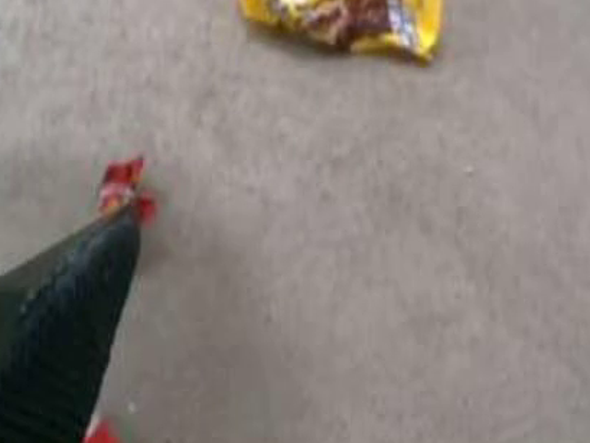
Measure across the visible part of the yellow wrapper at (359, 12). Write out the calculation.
Physical size ≈ 18.6 cm
Opposite edges: (241, 12), (440, 12)
Apparent size = 440 − 241 = 199 px
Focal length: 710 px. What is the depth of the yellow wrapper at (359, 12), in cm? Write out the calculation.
Depth = focal length × physical size ÷ apparent size = 710 × 18.6 ÷ 199 = 66.4 cm
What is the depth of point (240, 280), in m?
0.480
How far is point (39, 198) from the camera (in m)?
0.470
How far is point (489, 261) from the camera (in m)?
0.553
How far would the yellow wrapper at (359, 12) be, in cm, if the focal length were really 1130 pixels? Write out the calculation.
Depth = focal length × physical size ÷ apparent size = 1130 × 18.6 ÷ 199 = 105.6 cm
